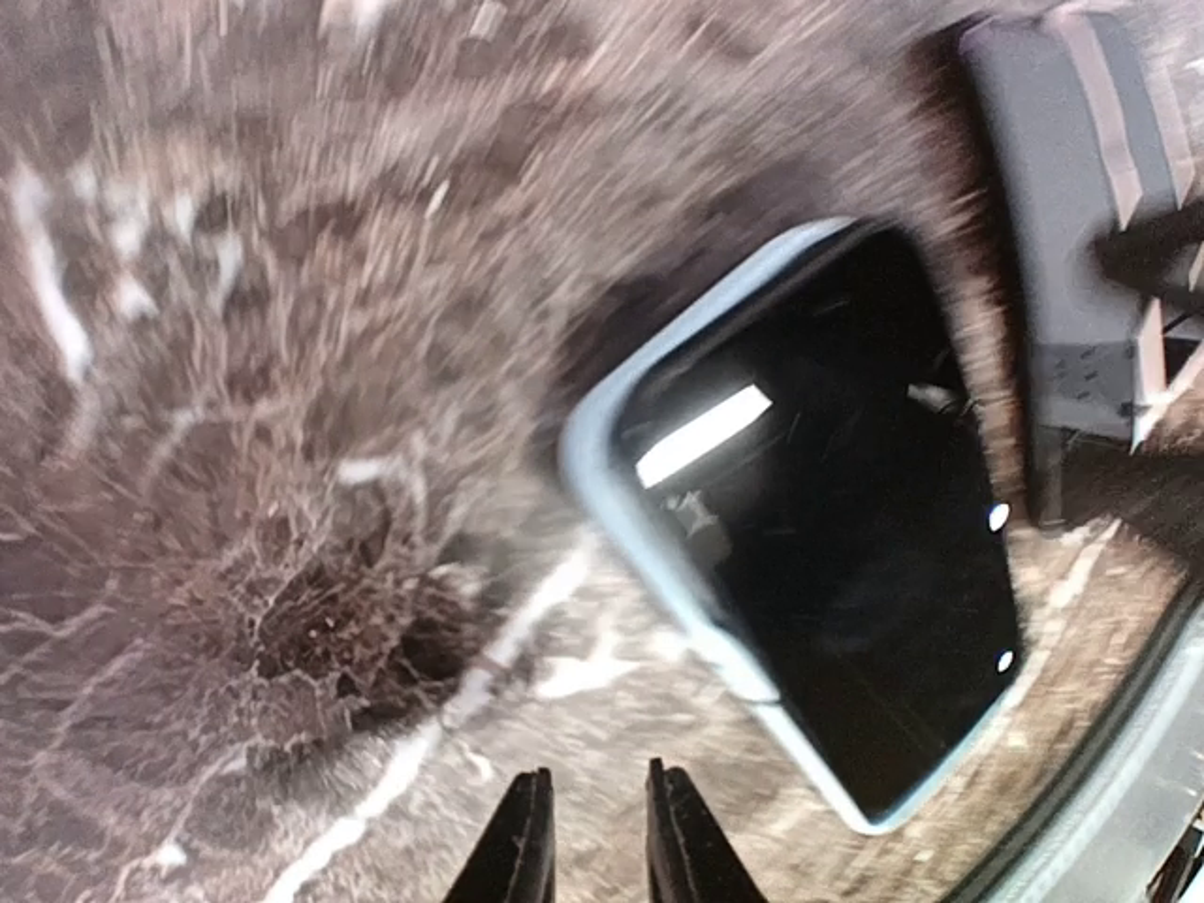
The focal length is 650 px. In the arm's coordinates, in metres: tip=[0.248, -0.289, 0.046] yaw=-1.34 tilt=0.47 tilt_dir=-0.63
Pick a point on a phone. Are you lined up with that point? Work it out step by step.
Phone: at (779, 461)
Where the gripper would land: (547, 716)
Error right in the image ≈ 0.035 m
Error up in the image ≈ 0.050 m
Image right, in the arm's axes = (cos(yaw), sin(yaw)) = (cos(-1.34), sin(-1.34)) = (0.229, -0.973)
Image up, in the arm's axes = (-sin(yaw), cos(yaw)) = (0.973, 0.229)
Move = error right · image right + error up · image up = 0.035 · (0.229, -0.973) + 0.050 · (0.973, 0.229) = (0.057, -0.023) m
Goal = tip + move = (0.248, -0.289) + (0.057, -0.023) = (0.305, -0.312) m
Distance to move = √(0.057² + (-0.023)²) = 0.061 m
Lined up (within 0.02 m)? 0.061 ≥ 0.02, so no
